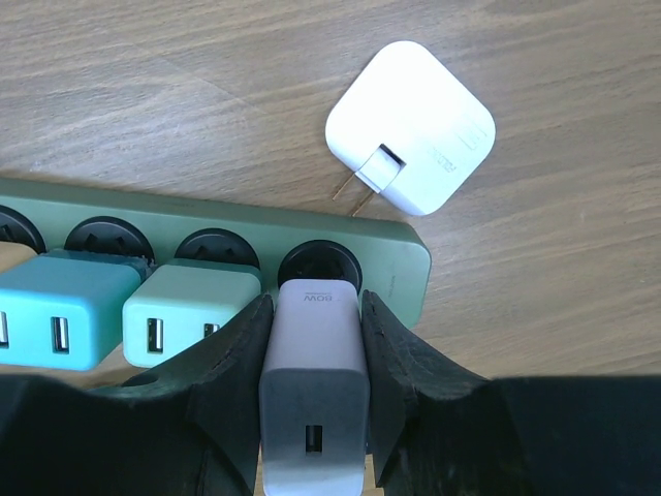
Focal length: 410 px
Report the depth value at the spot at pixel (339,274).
about 17.7 cm
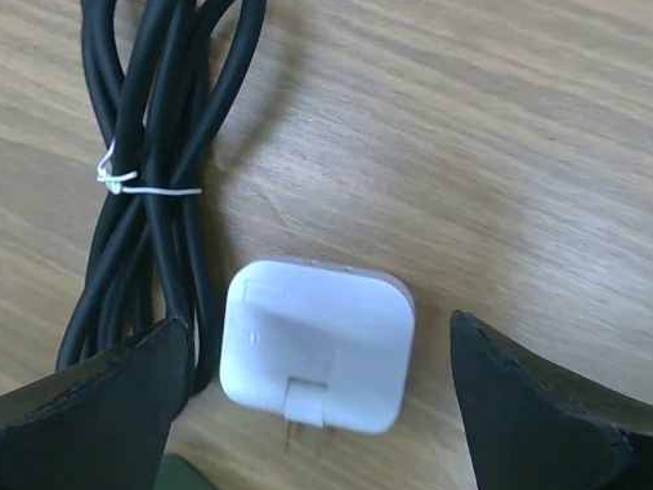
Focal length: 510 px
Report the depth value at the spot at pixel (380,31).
about 17.0 cm
